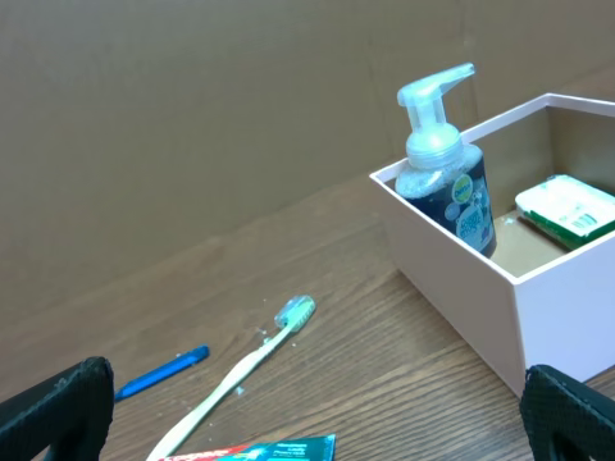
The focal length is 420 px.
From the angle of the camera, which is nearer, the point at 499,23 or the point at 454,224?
the point at 454,224

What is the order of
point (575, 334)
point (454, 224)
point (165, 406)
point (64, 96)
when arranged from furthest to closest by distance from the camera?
point (64, 96) → point (165, 406) → point (454, 224) → point (575, 334)

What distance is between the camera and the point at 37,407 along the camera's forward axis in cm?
7.2

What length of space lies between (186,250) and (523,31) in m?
0.591

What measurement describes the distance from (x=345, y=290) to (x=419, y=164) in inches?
5.74

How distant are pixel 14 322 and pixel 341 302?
52.1 centimetres

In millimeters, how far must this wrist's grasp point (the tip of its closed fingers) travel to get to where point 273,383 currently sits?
259

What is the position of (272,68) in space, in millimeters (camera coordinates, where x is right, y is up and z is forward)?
(-45, 211, 544)

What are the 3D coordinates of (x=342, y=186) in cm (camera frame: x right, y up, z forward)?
(5.2, 6.5, 61.2)

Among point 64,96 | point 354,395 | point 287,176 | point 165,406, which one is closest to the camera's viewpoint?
point 354,395

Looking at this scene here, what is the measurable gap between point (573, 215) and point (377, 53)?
0.350 metres

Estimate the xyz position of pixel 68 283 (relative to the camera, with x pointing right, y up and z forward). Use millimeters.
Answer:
(-347, -77, 613)

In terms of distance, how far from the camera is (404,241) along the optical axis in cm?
34.1

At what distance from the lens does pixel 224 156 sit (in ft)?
1.907

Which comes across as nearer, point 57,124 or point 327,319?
point 327,319

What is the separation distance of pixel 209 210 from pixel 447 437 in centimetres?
45.5

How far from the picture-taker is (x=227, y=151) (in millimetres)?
579

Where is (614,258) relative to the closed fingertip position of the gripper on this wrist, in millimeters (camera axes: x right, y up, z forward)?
(152, 20, 107)

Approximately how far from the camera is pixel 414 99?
1.001 ft

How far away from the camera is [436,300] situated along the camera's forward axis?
0.327 m

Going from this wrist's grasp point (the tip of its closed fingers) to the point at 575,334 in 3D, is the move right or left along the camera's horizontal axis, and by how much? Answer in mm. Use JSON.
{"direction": "right", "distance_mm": 145}

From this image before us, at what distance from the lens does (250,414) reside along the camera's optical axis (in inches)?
12.52

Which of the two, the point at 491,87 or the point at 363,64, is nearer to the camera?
the point at 363,64

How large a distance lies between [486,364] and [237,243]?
376 mm

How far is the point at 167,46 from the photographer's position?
50.9 centimetres

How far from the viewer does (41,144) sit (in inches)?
20.72

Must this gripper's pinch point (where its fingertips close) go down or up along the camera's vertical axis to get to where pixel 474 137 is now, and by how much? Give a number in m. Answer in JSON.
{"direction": "up", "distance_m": 0.116}
